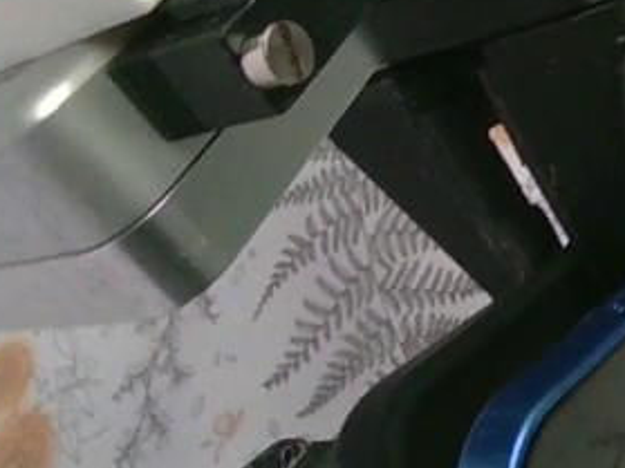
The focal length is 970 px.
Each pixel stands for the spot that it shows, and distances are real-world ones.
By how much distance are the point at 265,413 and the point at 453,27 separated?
251 millimetres

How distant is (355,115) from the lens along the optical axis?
0.490 ft

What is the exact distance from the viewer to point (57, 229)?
0.303ft

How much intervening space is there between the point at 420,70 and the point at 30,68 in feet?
0.210

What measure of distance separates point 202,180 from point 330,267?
282 mm

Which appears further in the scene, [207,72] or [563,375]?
[563,375]

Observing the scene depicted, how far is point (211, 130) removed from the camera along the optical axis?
0.086 meters

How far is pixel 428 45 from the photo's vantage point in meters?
0.132

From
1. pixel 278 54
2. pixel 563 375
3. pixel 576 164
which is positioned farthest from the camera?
pixel 576 164

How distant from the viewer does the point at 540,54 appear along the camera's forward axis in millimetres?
121

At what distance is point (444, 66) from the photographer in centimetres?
14.1

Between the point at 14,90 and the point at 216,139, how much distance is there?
0.017 m

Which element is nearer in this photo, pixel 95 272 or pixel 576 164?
pixel 95 272

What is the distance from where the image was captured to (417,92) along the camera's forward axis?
14.1cm

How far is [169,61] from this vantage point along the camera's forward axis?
0.268ft

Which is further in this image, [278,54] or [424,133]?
[424,133]

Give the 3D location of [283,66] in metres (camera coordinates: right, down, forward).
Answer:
(-0.002, -0.013, 0.077)

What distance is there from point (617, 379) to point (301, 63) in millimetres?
60

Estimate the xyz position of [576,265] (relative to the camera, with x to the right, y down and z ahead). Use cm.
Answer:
(3.8, 0.5, 13.8)

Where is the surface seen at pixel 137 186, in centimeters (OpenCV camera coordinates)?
(-1.4, -0.4, 8.9)

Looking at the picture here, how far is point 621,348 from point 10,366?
0.361 metres

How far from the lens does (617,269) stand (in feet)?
0.452

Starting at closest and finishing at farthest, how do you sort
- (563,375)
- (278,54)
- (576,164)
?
1. (278,54)
2. (563,375)
3. (576,164)
